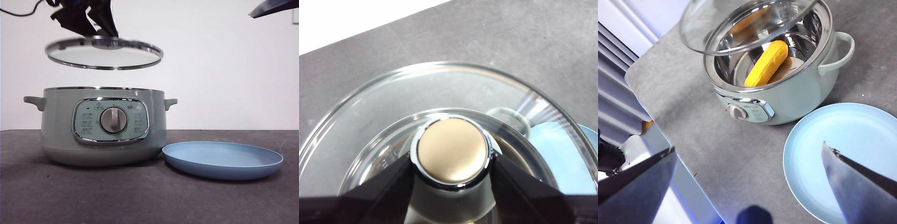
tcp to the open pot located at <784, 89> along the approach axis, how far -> 19.4 centimetres
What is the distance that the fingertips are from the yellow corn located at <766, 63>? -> 30.1 centimetres
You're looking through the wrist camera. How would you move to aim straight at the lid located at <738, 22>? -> left: 2.6 centimetres / up: 8.5 centimetres
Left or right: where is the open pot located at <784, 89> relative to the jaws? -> right
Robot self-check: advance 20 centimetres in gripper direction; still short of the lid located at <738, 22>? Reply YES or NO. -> YES
